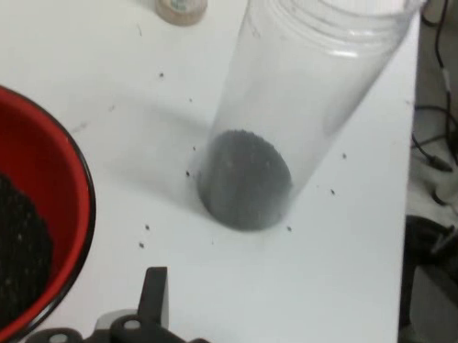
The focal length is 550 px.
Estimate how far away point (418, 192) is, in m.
1.060
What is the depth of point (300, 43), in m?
0.210
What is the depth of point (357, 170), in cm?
38.7
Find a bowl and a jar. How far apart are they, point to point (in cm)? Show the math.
Bowl: at (77, 187), depth ≈ 28.0 cm
Jar: at (291, 100), depth ≈ 23.7 cm
Offset in the image plane ≈ 10.6 cm
Depth offset = 28.0 - 23.7 = 4.3 cm
Total distance = sqrt(offset in the image plane^2 + depth offset^2) = sqrt(10.6^2 + 4.3^2) = 11.4 cm
